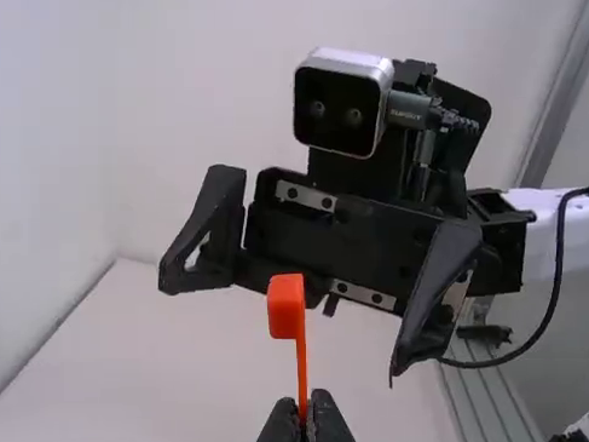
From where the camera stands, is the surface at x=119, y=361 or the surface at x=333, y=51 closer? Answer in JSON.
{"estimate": "surface at x=333, y=51"}

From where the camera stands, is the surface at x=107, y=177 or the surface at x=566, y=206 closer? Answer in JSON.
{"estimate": "surface at x=566, y=206"}

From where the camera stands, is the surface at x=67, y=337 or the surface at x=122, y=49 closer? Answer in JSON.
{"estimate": "surface at x=67, y=337"}

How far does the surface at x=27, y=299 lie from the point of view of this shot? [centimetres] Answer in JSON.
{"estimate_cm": 71.1}

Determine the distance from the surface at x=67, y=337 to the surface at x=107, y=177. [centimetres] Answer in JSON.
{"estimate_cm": 32.2}

